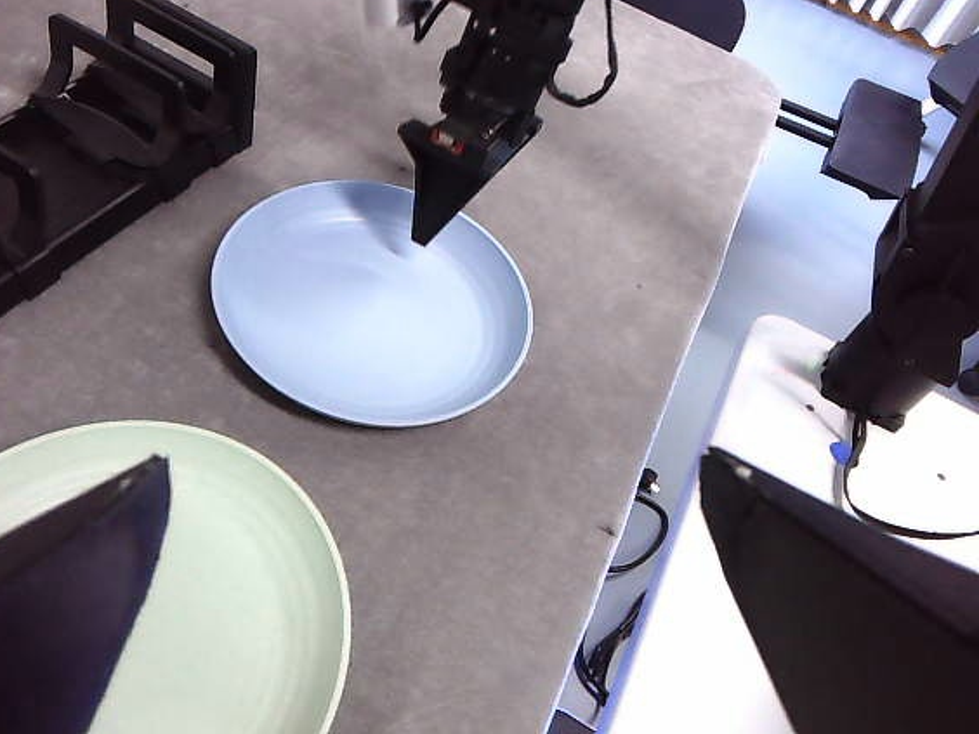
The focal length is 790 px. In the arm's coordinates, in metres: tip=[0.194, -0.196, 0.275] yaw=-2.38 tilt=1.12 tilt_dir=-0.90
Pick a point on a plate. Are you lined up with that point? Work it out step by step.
Plate: pixel (379, 330)
Where the gripper would land if lowered straight down: below the picture
Error right in the picture ≈ 0.009 m
Error up in the picture ≈ 0.262 m
Picture right, in the arm's axes = (cos(yaw), sin(yaw)) = (cos(-2.38), sin(-2.38)) = (-0.724, -0.690)
Picture up, in the arm's axes = (-sin(yaw), cos(yaw)) = (0.690, -0.724)
Move = error right * picture right + error up * picture up = 0.009 * (-0.724, -0.690) + 0.262 * (0.690, -0.724) = (0.174, -0.196) m
Goal = tip + move = (0.194, -0.196) + (0.174, -0.196) = (0.368, -0.392) m
Length of the move = sqrt(0.174^2 + (-0.196)^2) = 0.262 m
Lined up (within 0.02 m)? 0.262 >= 0.02, so no
